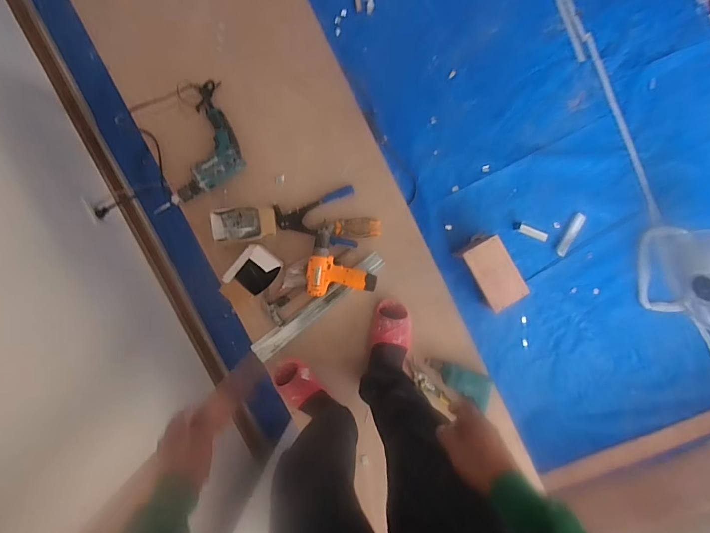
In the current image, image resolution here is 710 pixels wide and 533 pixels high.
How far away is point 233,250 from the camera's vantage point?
1.128m

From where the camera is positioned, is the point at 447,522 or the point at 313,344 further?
the point at 313,344

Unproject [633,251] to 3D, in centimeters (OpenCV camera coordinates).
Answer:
(125.9, -6.7, 188.2)

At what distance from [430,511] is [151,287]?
1.330m

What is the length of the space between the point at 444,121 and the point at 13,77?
1.598 metres

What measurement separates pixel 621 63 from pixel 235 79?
5.322 ft

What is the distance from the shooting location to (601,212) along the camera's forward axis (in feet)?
6.013

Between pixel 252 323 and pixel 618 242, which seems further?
pixel 618 242

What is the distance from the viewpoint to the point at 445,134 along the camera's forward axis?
5.764ft

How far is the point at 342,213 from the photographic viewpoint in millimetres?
1127

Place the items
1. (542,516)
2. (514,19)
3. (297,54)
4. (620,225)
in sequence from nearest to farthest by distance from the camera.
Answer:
(542,516), (297,54), (514,19), (620,225)

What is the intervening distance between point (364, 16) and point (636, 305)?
1748mm

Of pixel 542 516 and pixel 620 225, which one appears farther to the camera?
pixel 620 225

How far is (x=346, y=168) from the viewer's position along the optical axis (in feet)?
3.645

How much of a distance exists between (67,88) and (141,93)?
0.795 m

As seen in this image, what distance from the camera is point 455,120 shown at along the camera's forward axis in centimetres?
174.2

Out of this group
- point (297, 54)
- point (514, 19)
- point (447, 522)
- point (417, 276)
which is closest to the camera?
point (447, 522)

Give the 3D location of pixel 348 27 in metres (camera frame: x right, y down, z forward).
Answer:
(-0.030, -1.002, 1.675)

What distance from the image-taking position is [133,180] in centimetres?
170.8

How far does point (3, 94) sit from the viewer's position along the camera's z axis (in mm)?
1246

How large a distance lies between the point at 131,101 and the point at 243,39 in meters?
0.346

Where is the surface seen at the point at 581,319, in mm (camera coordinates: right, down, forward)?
(1011, 236, 1850)

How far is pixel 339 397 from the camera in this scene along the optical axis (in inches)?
45.90
